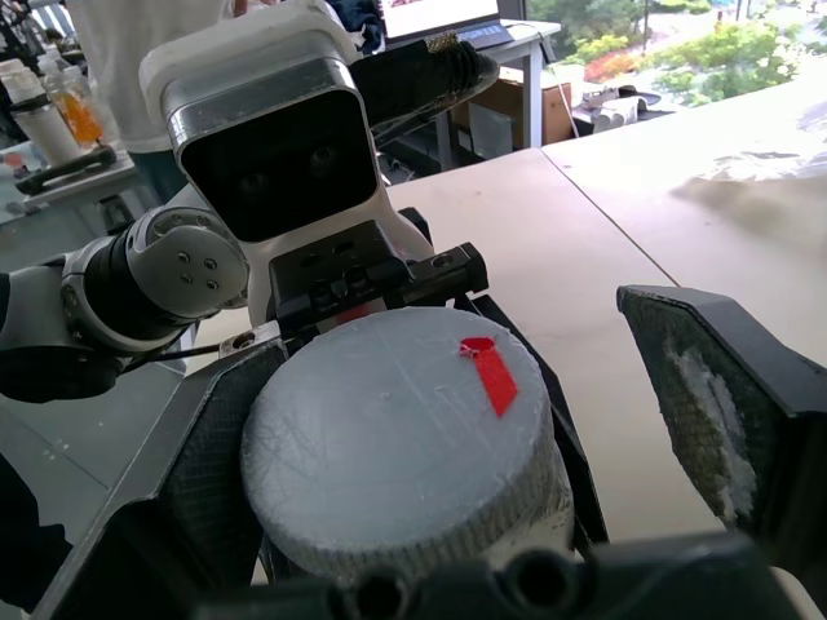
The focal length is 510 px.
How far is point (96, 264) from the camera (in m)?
0.242
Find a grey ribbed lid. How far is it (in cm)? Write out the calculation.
Position in the image: (402, 452)
Edges: (241, 470), (553, 419)
Apparent size = √((553 - 241)² + (470 - 419)²) = 316 px
Real size ≈ 4.6 cm
Distance from the camera = focal length · real size / apparent size = 510 · 4.6 / 316 = 7.4 cm
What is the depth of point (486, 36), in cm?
114.6
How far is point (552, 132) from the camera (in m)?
1.295
